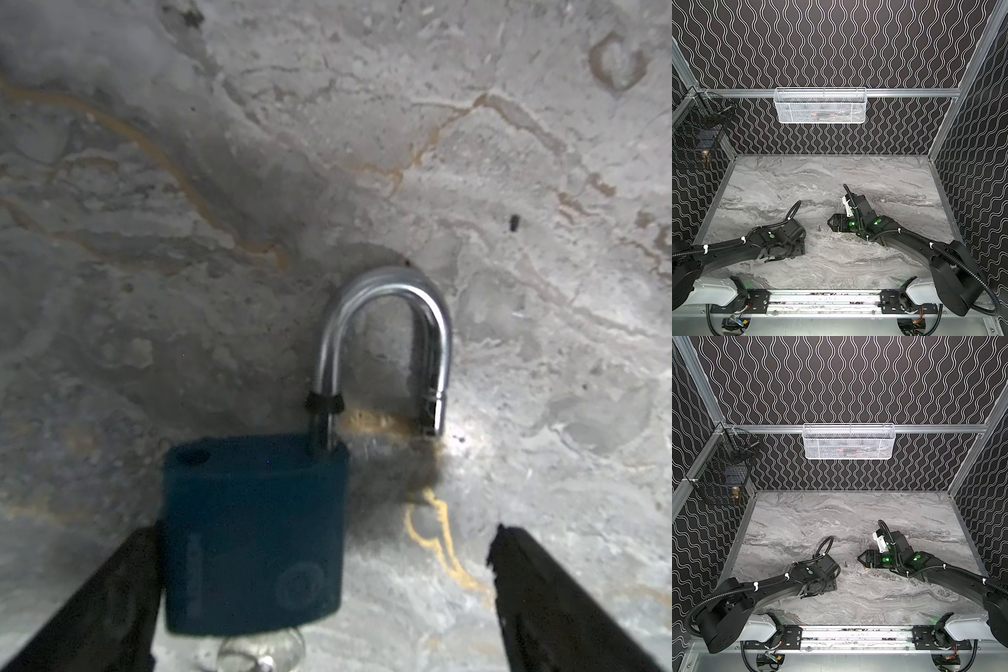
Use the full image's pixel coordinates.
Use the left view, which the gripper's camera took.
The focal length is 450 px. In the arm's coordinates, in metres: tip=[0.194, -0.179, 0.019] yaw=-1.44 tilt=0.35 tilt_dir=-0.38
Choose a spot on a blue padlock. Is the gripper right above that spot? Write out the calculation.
Blue padlock: at (252, 537)
Where the gripper would land: (327, 562)
Gap right in the picture ≈ -0.015 m
Gap up in the picture ≈ 0.008 m
Picture right, in the arm's axes = (cos(yaw), sin(yaw)) = (cos(-1.44), sin(-1.44)) = (0.130, -0.991)
Picture up, in the arm's axes = (-sin(yaw), cos(yaw)) = (0.991, 0.130)
Move = gap right × picture right + gap up × picture up = -0.015 × (0.130, -0.991) + 0.008 × (0.991, 0.130) = (0.006, 0.016) m
New position = tip + move = (0.194, -0.179) + (0.006, 0.016) = (0.200, -0.163) m
Distance to move = √(0.006² + 0.016²) = 0.017 m
Lined up (within 0.02 m)? 0.017 < 0.02, so yes
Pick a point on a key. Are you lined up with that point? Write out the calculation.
Key: at (255, 667)
Where the gripper would land: (327, 562)
Gap right in the picture ≈ -0.016 m
Gap up in the picture ≈ -0.034 m
Picture right, in the arm's axes = (cos(yaw), sin(yaw)) = (cos(-1.44), sin(-1.44)) = (0.130, -0.991)
Picture up, in the arm's axes = (-sin(yaw), cos(yaw)) = (0.991, 0.130)
Move = gap right × picture right + gap up × picture up = -0.016 × (0.130, -0.991) + (-0.034) × (0.991, 0.130) = (-0.036, 0.011) m
New position = tip + move = (0.194, -0.179) + (-0.036, 0.011) = (0.158, -0.168) m
Distance to move = √((-0.036)² + 0.011²) = 0.038 m
Lined up (within 0.02 m)? 0.038 ≥ 0.02, so no
